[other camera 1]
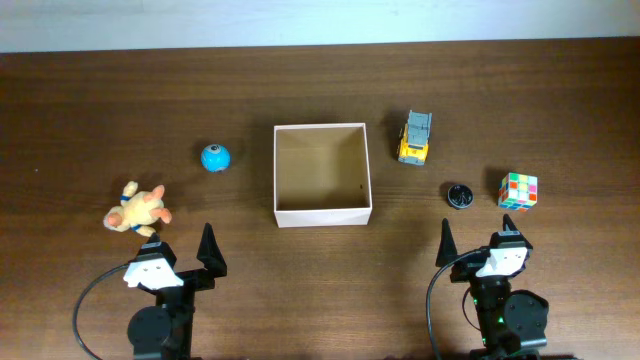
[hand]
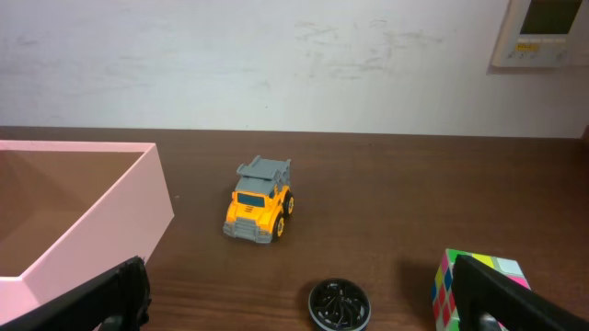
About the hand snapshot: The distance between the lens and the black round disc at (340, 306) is 24.4cm.
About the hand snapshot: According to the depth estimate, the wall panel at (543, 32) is 51.1cm from the camera.
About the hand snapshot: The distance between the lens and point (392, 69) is 56.9cm.
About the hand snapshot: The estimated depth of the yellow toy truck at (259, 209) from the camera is 32.5cm.
